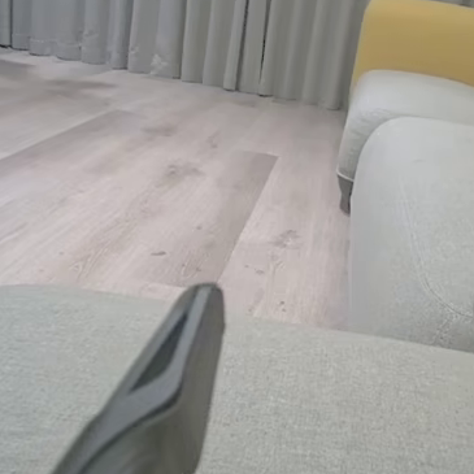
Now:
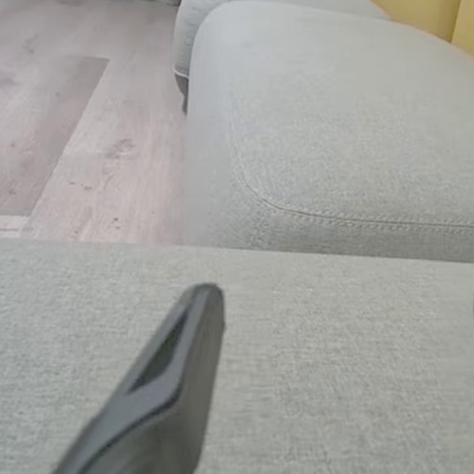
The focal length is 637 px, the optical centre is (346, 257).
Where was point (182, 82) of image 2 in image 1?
[346, 184]
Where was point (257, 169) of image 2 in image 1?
[441, 278]
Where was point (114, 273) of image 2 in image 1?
[358, 357]
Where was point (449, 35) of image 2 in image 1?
out of view
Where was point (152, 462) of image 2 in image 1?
on the gripper
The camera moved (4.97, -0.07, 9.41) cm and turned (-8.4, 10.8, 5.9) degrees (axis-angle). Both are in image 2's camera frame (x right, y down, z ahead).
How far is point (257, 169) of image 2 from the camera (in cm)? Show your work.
In image 1: (441, 278)
Lens distortion: small
With the camera's turn undone = (441, 278) rotated by (8.4, -10.8, -5.9) degrees = (317, 181)
Shift in x = 317 - 257 = 60 px
Pixels from centre = 317 - 346 = -29 px
Depth = (focal length · move right - pixels from centre · move ahead) / shift = (637 · 4.97 - (-29) · 9.41) / 60 = (3165.89 - (-272.89)) / 60 = 3438.78 / 60 = 57.3 cm
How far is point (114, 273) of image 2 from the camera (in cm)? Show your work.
In image 1: (358, 357)
Lens distortion: small
With the camera's turn undone = (358, 357) rotated by (8.4, -10.8, -5.9) degrees = (243, 268)
Shift in x = 243 - 114 = 129 px
Pixels from centre = 243 - 346 = -103 px
Depth = (focal length · move right - pixels from centre · move ahead) / shift = (637 · 4.97 - (-103) · 9.41) / 129 = (3165.89 - (-969.23)) / 129 = 4135.12 / 129 = 32.1 cm
